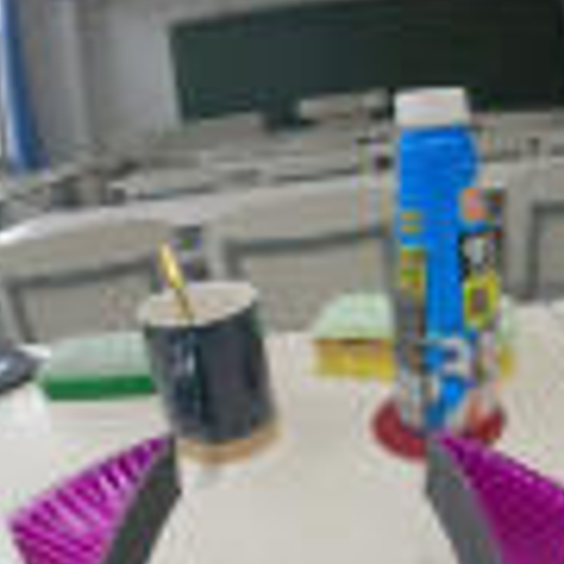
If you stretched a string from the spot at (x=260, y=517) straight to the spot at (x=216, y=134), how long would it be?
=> 421.0 cm.
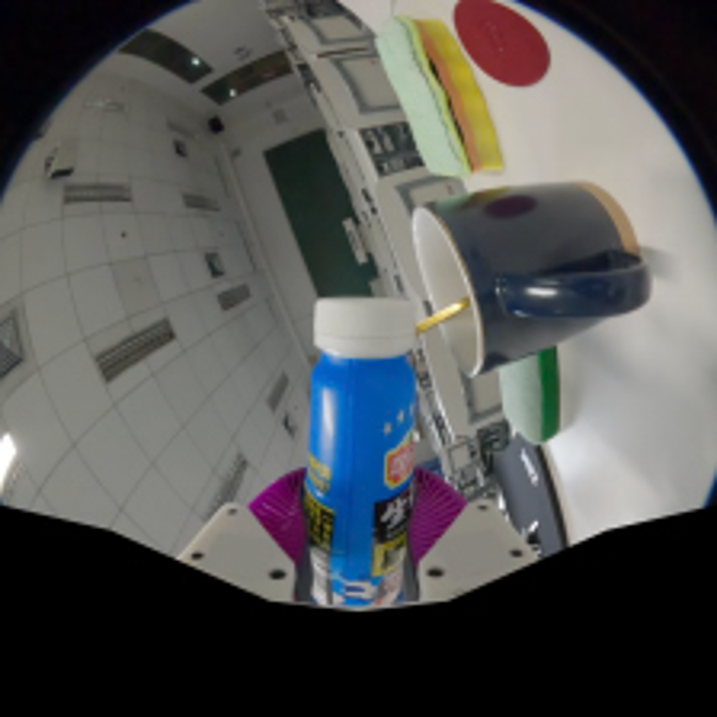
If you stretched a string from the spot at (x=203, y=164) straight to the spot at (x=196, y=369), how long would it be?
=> 403.1 cm.
